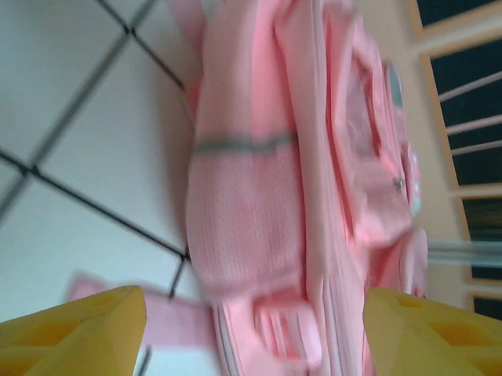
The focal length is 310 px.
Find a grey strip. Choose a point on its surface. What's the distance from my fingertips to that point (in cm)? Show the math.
Where the fingertips would meet: at (254, 302), depth ~ 9.4 cm
Grey strip: at (222, 145), depth ~ 15.8 cm
Ahead = object depth - fingertip depth = 15.8 - 9.4 = 6.4 cm
Right of the fingertips ~ -1.5 cm
Down from the fingertips ~ -5.7 cm
Total distance = sqrt(ahead**2 + right**2 + down**2) = sqrt(6.4**2 + (-1.5)**2 + (-5.7)**2) = 8.7 cm
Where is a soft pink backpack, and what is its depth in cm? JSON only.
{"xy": [303, 195], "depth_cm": 17.3}
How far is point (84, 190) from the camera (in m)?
0.154
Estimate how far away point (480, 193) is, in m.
0.591
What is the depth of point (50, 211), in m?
0.141
